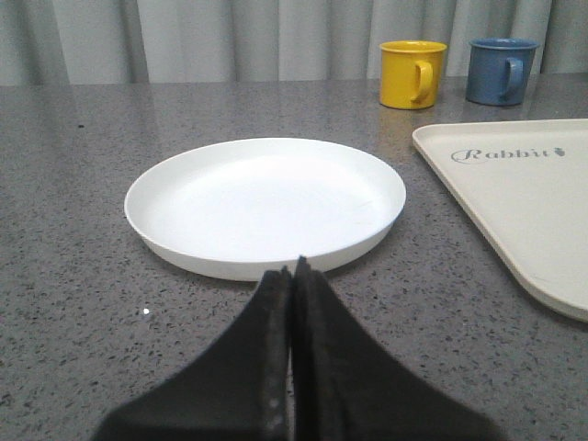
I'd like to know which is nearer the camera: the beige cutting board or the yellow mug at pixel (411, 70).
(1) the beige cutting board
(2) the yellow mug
(1) the beige cutting board
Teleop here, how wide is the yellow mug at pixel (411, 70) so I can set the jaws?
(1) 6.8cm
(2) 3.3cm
(1) 6.8cm
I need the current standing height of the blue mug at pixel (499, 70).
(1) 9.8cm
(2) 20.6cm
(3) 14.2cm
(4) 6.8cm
(4) 6.8cm
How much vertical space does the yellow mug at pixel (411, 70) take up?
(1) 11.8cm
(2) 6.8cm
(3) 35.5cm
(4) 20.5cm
(2) 6.8cm
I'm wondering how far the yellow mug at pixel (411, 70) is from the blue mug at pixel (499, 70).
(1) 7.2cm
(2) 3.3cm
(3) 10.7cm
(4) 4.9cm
(3) 10.7cm
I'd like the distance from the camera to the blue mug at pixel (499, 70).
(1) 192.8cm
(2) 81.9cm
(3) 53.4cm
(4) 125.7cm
(3) 53.4cm
